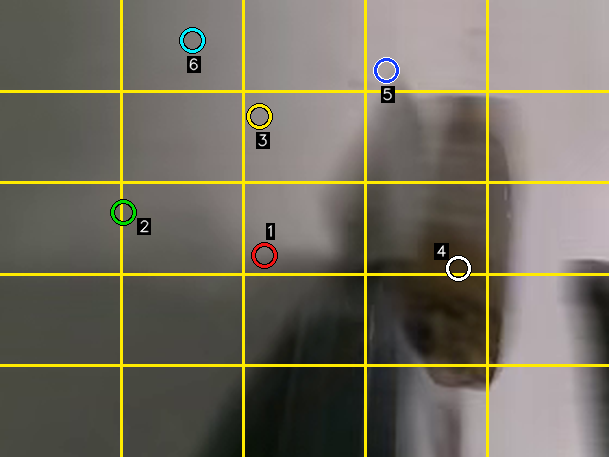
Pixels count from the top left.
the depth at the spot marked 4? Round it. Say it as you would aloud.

Nine centimetres

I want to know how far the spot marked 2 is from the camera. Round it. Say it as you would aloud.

Eight centimetres

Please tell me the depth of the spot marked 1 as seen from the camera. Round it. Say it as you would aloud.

Ten centimetres

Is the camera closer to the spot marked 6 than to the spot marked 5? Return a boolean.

True

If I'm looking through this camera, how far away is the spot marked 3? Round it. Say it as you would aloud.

Nine centimetres

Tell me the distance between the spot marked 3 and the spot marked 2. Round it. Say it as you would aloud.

Two centimetres

